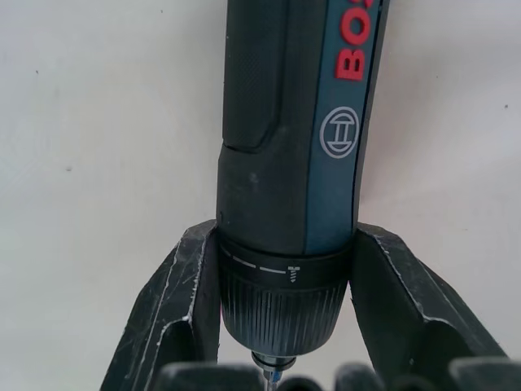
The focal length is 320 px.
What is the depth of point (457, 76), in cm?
9.1
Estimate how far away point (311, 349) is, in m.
0.09
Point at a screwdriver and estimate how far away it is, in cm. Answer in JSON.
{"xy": [303, 57], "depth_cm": 6.3}
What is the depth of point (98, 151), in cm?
11.0
